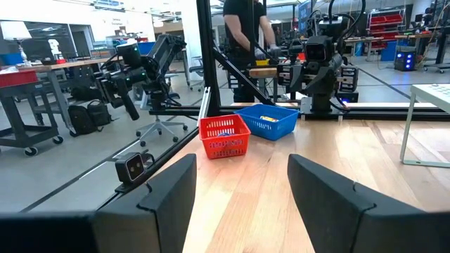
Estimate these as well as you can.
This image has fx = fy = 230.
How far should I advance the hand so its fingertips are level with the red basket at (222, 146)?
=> Around 360 mm.
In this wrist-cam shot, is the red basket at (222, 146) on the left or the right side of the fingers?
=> Left.
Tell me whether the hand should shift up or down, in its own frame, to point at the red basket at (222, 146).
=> Down.
